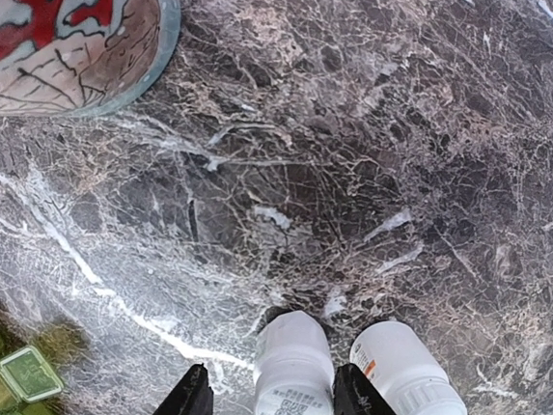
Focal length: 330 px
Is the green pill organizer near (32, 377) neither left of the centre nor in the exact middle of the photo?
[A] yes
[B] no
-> B
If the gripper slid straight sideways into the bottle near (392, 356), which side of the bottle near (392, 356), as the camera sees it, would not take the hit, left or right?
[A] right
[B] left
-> A
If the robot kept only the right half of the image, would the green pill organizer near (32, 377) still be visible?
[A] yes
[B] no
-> B
